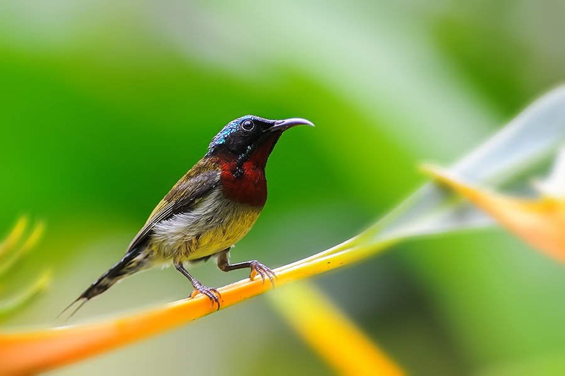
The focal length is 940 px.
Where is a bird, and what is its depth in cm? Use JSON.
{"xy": [206, 209], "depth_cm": 30.5}
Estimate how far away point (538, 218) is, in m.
0.313
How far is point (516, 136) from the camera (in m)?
0.376
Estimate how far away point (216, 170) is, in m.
0.311
